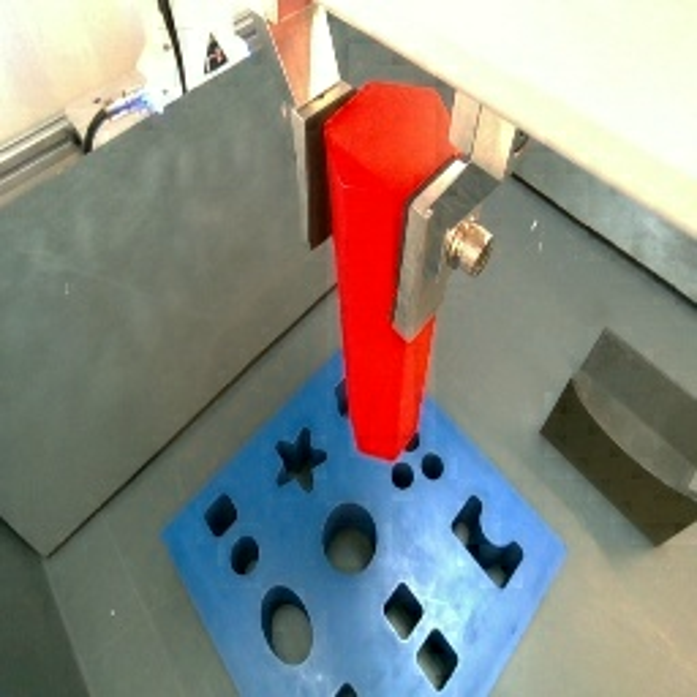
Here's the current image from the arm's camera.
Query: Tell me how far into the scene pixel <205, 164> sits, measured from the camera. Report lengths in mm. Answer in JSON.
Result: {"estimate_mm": 427}
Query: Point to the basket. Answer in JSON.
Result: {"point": null}
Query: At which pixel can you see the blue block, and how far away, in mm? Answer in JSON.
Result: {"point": [219, 513], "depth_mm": 361}
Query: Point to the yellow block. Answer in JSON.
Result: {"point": null}
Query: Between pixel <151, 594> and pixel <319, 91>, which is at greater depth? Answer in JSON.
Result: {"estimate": "pixel <151, 594>"}
